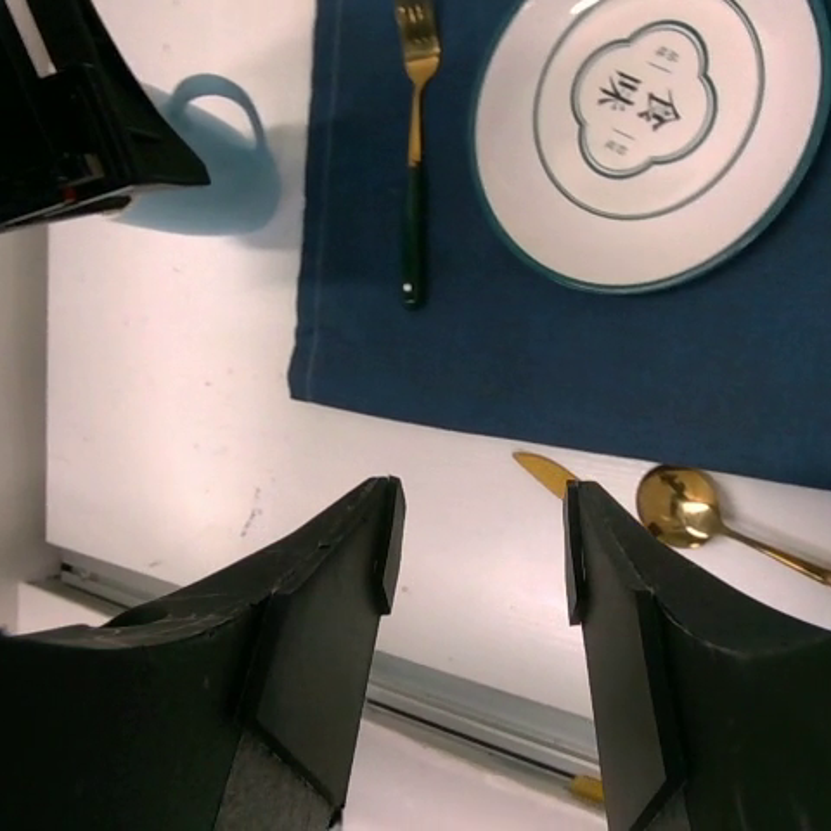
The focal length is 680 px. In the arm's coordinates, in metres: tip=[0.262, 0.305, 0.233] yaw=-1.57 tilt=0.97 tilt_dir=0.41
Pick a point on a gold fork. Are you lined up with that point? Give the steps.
Gold fork: pixel (416, 52)
Where the gripper would land if it went straight down: (717, 446)
Gap right in the picture ≈ -0.175 m
Gap up in the picture ≈ 0.229 m
Picture right, in the arm's axes = (cos(yaw), sin(yaw)) = (cos(-1.57), sin(-1.57)) = (0.001, -1.000)
Picture up, in the arm's axes = (-sin(yaw), cos(yaw)) = (1.000, 0.001)
Move = gap right × picture right + gap up × picture up = -0.175 × (0.001, -1.000) + 0.229 × (1.000, 0.001) = (0.229, 0.175) m
Goal = tip + move = (0.262, 0.305) + (0.229, 0.175) = (0.491, 0.480) m
Distance to move = √(0.229² + 0.175²) = 0.288 m
Lined up (within 0.02 m)? 0.288 ≥ 0.02, so no
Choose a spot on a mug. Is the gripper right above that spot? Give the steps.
Mug: pixel (239, 199)
Where the gripper would land if it went straight down: (717, 446)
Gap right in the picture ≈ -0.292 m
Gap up in the picture ≈ 0.150 m
Picture right, in the arm's axes = (cos(yaw), sin(yaw)) = (cos(-1.57), sin(-1.57)) = (0.001, -1.000)
Picture up, in the arm's axes = (-sin(yaw), cos(yaw)) = (1.000, 0.001)
Move = gap right × picture right + gap up × picture up = -0.292 × (0.001, -1.000) + 0.150 × (1.000, 0.001) = (0.150, 0.292) m
Goal = tip + move = (0.262, 0.305) + (0.150, 0.292) = (0.412, 0.597) m
Distance to move = √(0.150² + 0.292²) = 0.328 m
Lined up (within 0.02 m)? 0.328 ≥ 0.02, so no
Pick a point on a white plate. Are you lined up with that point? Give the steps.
White plate: pixel (648, 130)
Where the gripper would land if it went straight down: (717, 446)
Gap right in the picture ≈ -0.034 m
Gap up in the picture ≈ 0.157 m
Picture right, in the arm's axes = (cos(yaw), sin(yaw)) = (cos(-1.57), sin(-1.57)) = (0.001, -1.000)
Picture up, in the arm's axes = (-sin(yaw), cos(yaw)) = (1.000, 0.001)
Move = gap right × picture right + gap up × picture up = -0.034 × (0.001, -1.000) + 0.157 × (1.000, 0.001) = (0.157, 0.034) m
Goal = tip + move = (0.262, 0.305) + (0.157, 0.034) = (0.419, 0.339) m
Distance to move = √(0.157² + 0.034²) = 0.161 m
Lined up (within 0.02 m)? 0.161 ≥ 0.02, so no
